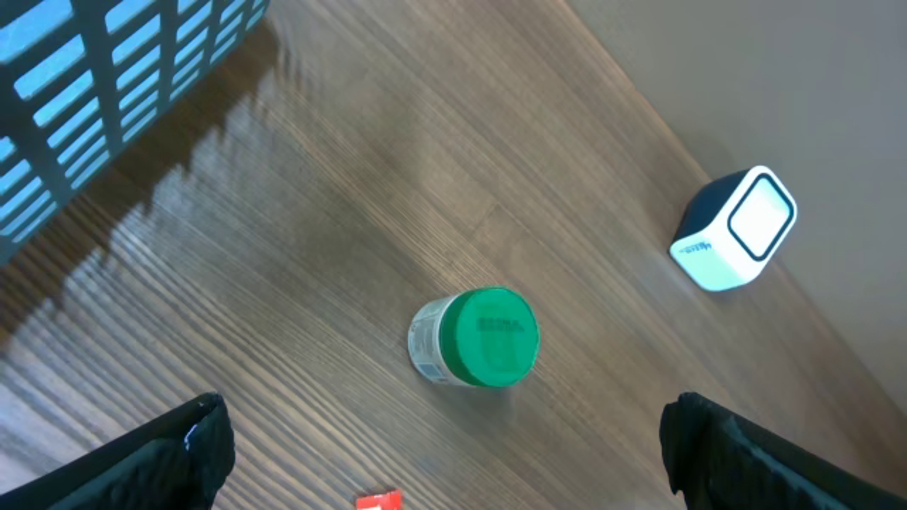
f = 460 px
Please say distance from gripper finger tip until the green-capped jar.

20.1 cm

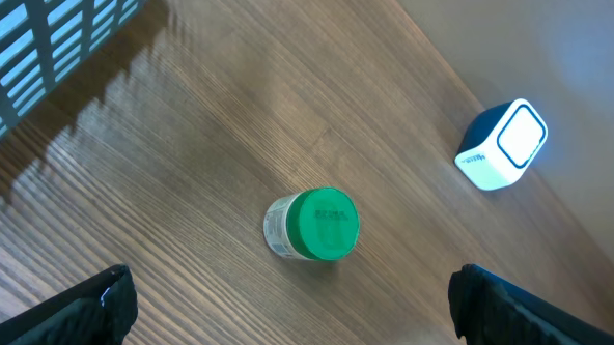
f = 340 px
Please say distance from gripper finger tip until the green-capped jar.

20.3 cm

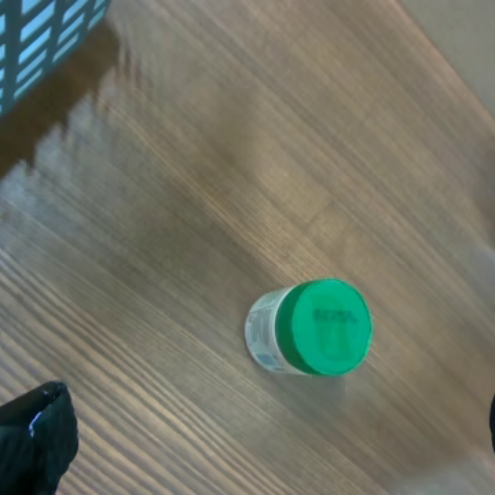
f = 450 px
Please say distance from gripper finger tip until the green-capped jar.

20.3 cm

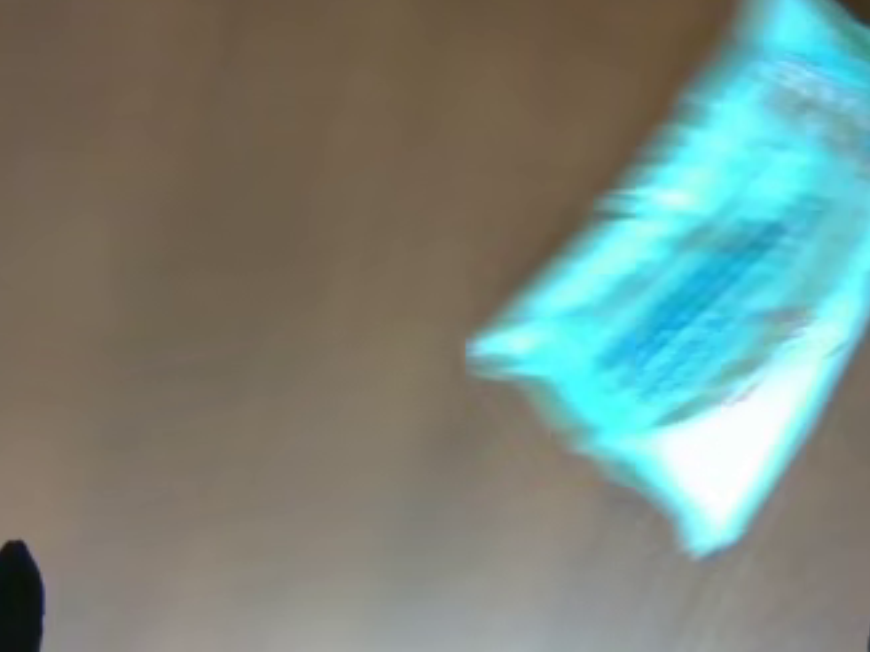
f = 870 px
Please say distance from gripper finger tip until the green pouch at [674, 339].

12.7 cm

